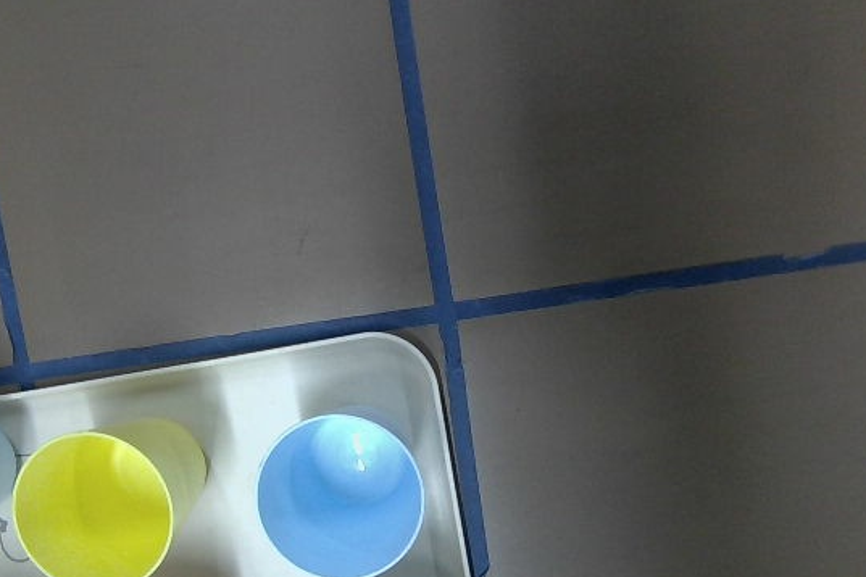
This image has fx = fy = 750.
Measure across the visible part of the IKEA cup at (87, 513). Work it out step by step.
Physical span: about 8.5 cm
Edge pixels: (17, 528), (200, 490)
Span in pixels = sqrt((200 - 17)^2 + (528 - 490)^2) = 187 px
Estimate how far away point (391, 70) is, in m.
0.386
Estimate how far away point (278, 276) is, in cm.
40.5
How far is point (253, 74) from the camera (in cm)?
39.1
